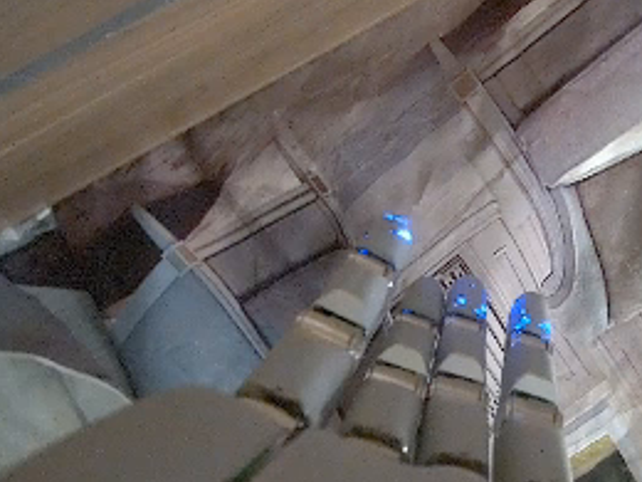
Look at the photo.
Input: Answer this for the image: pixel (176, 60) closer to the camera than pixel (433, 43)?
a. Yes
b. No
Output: a. Yes
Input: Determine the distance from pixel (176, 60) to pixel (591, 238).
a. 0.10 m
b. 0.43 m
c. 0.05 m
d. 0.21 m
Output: b. 0.43 m
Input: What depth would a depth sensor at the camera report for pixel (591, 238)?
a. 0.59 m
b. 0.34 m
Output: a. 0.59 m
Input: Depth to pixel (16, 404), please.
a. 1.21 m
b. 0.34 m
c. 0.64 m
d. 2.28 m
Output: c. 0.64 m
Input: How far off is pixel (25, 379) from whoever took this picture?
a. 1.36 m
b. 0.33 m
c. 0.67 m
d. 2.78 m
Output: c. 0.67 m
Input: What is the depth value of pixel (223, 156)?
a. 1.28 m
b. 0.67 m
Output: b. 0.67 m
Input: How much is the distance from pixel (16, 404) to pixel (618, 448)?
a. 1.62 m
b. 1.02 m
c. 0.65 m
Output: c. 0.65 m
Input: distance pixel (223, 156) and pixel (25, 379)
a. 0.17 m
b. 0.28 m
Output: b. 0.28 m
